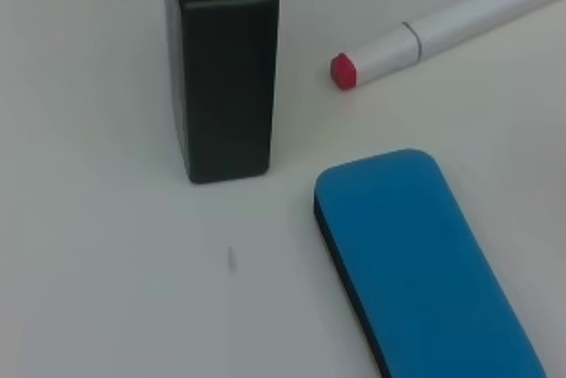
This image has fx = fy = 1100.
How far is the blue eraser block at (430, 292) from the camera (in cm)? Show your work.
Real size ≈ 5.5 cm
Edge pixels: (360, 322), (490, 267)
Size in the image = √((490 - 360)² + (322 - 267)²) = 141 px
Depth = focal length × real size / size in the image = 1100 × 5.5 / 141 = 42.9 cm
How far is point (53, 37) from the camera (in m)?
0.515
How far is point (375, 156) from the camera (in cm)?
45.3
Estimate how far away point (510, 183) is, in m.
0.470
